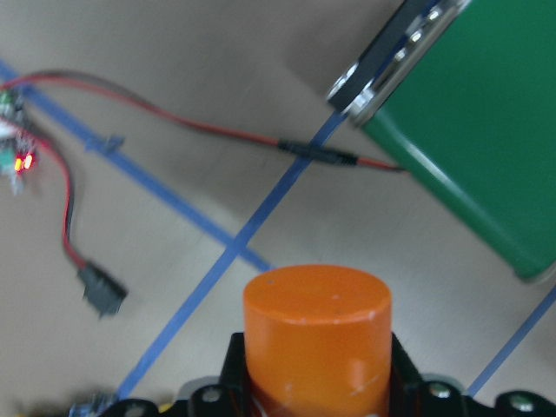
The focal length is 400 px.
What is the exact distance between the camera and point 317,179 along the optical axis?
30.4 centimetres

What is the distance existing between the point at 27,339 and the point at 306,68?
289mm

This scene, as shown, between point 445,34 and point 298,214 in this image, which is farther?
point 298,214

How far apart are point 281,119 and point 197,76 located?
6.6 cm

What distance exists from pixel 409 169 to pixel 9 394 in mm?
337

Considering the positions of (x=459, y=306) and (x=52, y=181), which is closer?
(x=52, y=181)

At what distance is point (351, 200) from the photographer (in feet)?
1.014

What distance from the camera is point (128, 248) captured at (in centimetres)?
29.9

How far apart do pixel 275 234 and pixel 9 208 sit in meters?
0.191

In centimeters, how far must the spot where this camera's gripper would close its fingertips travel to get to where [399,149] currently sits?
13.2

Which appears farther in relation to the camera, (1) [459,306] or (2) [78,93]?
(1) [459,306]

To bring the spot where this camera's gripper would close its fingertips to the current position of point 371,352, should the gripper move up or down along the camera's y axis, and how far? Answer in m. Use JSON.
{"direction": "up", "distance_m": 0.018}

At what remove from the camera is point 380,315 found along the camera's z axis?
0.113 metres

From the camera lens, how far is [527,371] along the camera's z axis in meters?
0.351

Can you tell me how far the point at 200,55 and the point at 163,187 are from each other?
97 mm

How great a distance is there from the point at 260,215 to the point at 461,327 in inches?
7.64

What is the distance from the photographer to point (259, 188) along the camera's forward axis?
0.990 ft

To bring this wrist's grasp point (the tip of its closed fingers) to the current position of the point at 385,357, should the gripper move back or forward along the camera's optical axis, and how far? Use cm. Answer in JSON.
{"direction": "back", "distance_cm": 3.9}

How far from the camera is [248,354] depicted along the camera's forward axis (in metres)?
0.127

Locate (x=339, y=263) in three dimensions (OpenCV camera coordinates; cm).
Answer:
(4.6, 4.2, 31.7)

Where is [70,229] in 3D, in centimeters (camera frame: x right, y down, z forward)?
(-15.2, 1.4, 29.3)

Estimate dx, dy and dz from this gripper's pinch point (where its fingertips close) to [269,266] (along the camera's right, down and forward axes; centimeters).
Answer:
(-2.1, -1.4, 15.2)

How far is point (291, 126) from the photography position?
0.973 feet

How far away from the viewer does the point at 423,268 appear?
1.063 feet

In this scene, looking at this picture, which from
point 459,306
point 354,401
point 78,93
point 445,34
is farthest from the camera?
point 459,306

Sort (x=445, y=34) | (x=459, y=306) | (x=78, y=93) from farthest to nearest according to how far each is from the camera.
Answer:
(x=459, y=306) > (x=78, y=93) > (x=445, y=34)

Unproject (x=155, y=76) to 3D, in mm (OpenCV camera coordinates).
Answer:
(-88, -94, 283)
